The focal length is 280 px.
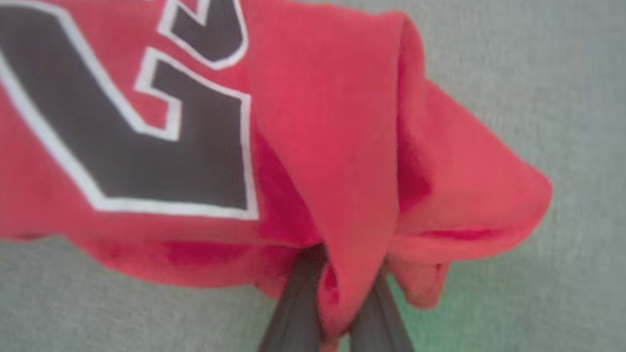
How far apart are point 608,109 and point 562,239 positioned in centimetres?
8.9

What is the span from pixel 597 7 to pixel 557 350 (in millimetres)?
224

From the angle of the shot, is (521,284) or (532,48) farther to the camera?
(532,48)

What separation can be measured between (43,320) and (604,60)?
0.338 m

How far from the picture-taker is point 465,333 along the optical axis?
116mm

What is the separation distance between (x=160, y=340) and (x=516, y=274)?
159 millimetres

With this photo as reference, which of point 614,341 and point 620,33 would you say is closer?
point 614,341

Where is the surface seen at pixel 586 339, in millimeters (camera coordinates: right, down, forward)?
(120, 72, 112)

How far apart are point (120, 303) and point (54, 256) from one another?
0.042 m

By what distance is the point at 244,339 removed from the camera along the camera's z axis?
0.399 feet

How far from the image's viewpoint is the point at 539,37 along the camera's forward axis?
0.161 meters

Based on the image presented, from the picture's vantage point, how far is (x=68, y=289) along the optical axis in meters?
0.133

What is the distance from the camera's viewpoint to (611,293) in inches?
4.59

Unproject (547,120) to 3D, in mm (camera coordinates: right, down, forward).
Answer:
(128, -30, 142)

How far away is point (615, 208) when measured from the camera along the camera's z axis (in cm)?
12.8

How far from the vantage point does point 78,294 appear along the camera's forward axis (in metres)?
0.132

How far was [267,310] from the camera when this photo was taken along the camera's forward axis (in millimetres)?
124

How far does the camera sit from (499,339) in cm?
11.4

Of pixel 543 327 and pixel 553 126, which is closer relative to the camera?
pixel 543 327

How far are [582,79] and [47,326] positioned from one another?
0.310 meters

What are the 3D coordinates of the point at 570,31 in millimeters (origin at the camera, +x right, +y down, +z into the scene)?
(167, -94, 163)
